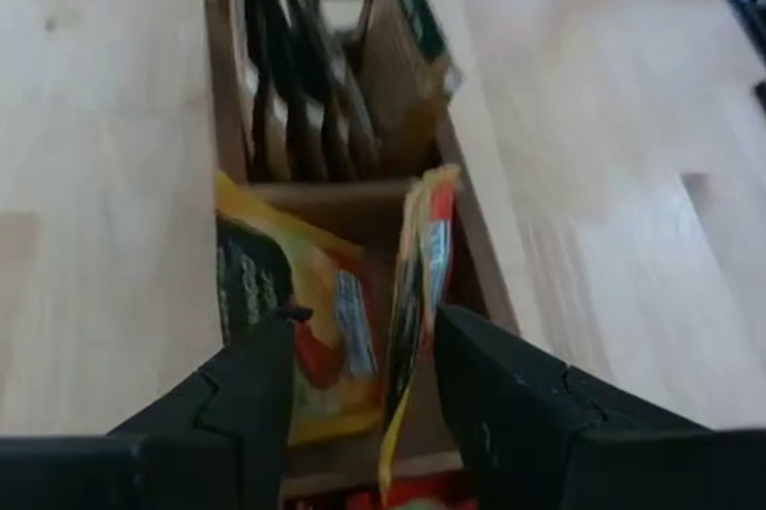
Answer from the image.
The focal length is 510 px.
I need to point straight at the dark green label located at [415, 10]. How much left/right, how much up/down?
2.0 centimetres to the right / 6.5 centimetres up
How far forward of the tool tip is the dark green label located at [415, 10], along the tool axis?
6.6 centimetres
